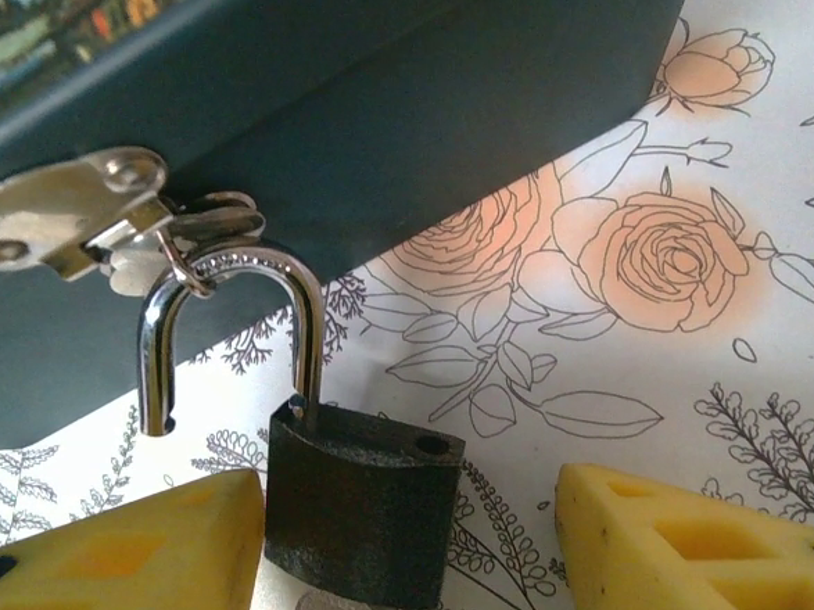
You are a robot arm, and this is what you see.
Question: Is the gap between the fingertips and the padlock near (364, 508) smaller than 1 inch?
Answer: yep

